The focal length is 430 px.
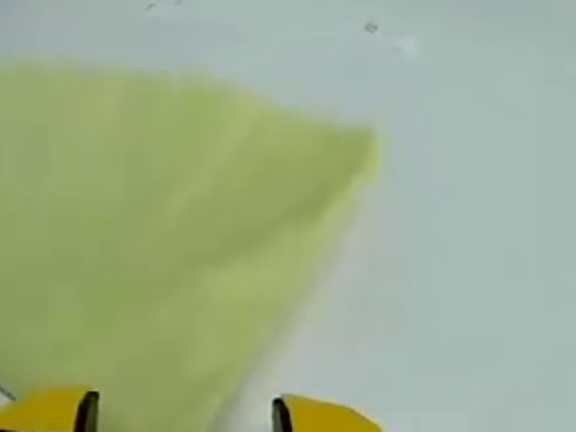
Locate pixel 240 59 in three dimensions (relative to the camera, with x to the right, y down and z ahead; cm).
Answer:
(-3.3, -12.2, 32.0)

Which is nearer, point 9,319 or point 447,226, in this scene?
point 9,319

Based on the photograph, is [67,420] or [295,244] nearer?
[67,420]

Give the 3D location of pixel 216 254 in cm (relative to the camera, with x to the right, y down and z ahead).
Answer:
(-3.2, 1.7, 19.1)

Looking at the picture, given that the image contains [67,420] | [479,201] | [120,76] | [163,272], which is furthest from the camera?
[120,76]

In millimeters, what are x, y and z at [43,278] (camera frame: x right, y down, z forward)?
(-114, 31, 178)

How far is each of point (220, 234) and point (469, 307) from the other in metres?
0.12

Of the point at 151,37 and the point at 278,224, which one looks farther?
the point at 151,37

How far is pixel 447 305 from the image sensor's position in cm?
17.9

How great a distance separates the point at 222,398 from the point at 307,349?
38 mm

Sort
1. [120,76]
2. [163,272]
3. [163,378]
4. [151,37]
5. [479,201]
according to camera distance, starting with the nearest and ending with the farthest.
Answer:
[163,378] → [163,272] → [479,201] → [120,76] → [151,37]

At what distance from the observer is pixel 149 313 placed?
0.559 ft

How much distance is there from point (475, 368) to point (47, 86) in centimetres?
34.3

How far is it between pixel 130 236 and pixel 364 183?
123 mm

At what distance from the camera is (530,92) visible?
0.980ft

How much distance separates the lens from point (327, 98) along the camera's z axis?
0.924 feet

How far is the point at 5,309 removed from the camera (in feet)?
0.54

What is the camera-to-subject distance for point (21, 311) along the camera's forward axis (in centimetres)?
16.5

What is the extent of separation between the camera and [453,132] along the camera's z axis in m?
0.26

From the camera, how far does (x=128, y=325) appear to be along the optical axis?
16.6 centimetres

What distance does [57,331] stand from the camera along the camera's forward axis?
16.1 cm

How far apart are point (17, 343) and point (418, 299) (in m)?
0.18

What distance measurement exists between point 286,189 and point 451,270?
0.298ft
